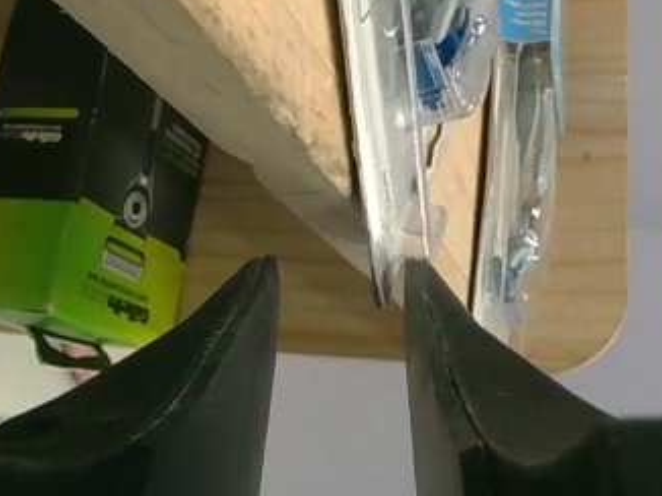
Query: The point at column 533, row 122 — depth in inches? Tell me briefly.
Result: Approximately 11.8 inches.
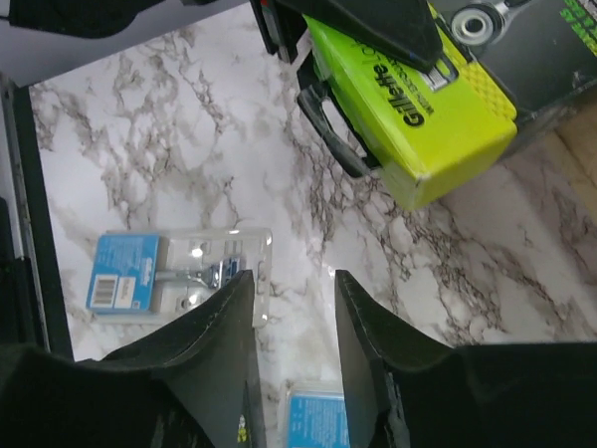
Query: The point at column 330, row 251 — depth in inches? Tell me briefly.
Result: Approximately 16.3 inches.
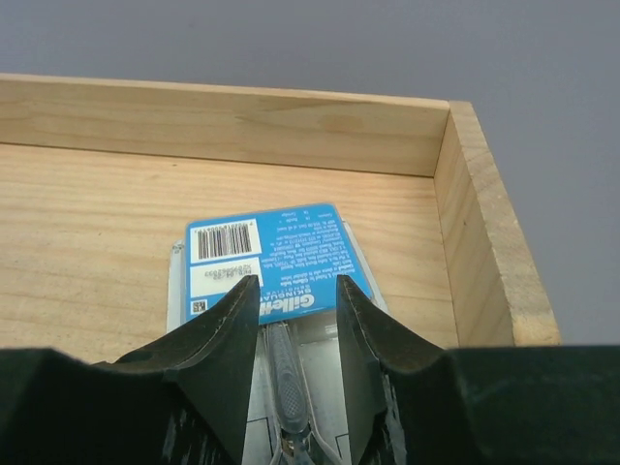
Query: The point at column 405, row 331 — depth in inches? Tell me briefly.
Result: Approximately 3.6 inches.
